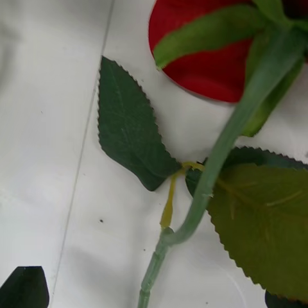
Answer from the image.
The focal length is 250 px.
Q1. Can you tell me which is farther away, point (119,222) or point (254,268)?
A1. point (119,222)

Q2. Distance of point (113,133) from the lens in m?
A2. 0.101

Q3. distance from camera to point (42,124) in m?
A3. 0.109

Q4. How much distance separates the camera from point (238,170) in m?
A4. 0.097

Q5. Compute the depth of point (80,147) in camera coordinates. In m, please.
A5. 0.111

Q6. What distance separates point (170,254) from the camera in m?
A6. 0.127

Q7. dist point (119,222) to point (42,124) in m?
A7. 0.058

